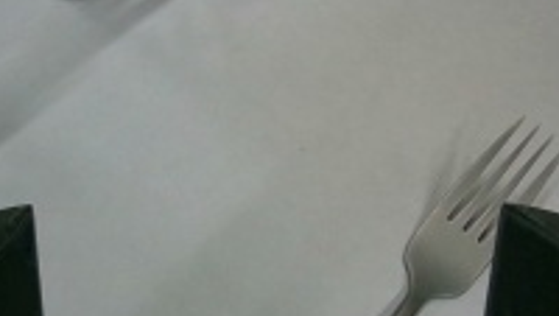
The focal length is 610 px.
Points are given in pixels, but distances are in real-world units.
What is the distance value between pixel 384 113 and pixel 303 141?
34mm

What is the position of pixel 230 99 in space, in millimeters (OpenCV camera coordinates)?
(-18, -21, 221)

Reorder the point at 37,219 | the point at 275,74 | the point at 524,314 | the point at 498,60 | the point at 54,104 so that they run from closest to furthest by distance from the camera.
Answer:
the point at 524,314 < the point at 37,219 < the point at 54,104 < the point at 275,74 < the point at 498,60

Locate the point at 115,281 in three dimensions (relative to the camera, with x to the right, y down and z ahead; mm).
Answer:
(-50, 38, 179)

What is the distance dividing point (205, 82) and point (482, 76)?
0.108 meters

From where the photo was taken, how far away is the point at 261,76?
0.229 m

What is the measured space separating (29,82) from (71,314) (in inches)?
3.45

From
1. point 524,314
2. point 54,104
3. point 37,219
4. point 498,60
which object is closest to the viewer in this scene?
point 524,314

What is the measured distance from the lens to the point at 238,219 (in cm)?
19.7

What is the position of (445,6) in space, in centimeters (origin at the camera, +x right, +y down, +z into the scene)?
(6.8, -6.2, 26.3)

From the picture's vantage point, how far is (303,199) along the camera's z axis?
205 mm

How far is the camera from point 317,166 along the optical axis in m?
0.213

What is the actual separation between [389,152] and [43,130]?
12.1 centimetres

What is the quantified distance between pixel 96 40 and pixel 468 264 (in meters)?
0.154

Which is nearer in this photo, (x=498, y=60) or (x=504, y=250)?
(x=504, y=250)

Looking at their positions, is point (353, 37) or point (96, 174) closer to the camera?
point (96, 174)

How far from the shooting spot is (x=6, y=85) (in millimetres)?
209

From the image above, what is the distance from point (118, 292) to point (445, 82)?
0.479 feet

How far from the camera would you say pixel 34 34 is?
22.2cm

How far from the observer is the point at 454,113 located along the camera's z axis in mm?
235

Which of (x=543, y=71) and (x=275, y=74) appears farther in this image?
(x=543, y=71)

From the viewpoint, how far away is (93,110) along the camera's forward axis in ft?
0.687

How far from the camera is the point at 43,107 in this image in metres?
0.206
